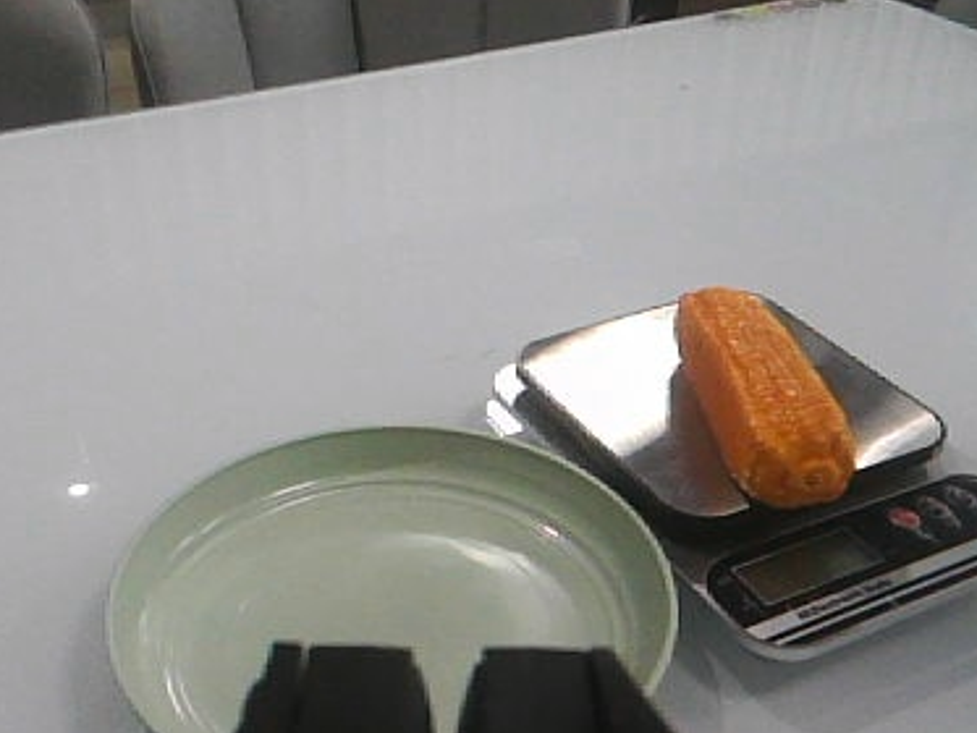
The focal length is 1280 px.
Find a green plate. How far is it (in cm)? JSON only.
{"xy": [265, 603], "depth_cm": 47.7}
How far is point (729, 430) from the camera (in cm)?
47.2
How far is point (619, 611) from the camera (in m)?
0.467
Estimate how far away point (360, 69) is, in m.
1.311
